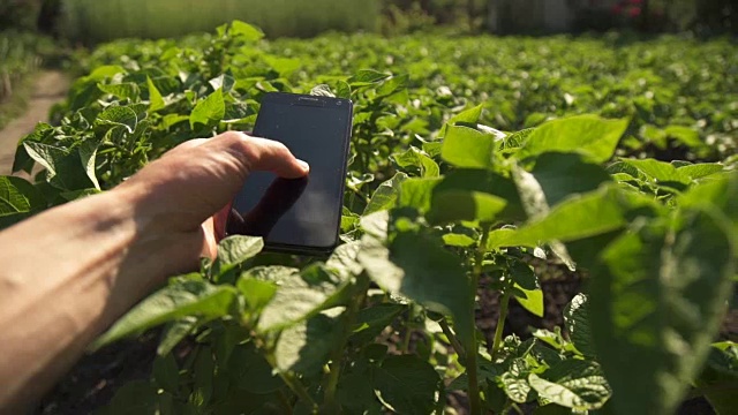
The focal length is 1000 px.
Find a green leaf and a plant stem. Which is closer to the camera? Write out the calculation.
Green leaf: at (569, 221), depth: about 51.2 cm
Plant stem: at (501, 324), depth: about 82.1 cm
Comparison: 51.2 < 82.1
Answer: green leaf
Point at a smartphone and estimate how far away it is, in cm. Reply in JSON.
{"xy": [307, 195], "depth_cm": 78.7}
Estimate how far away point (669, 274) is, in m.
0.491
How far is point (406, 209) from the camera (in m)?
0.579
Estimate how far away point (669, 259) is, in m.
0.497
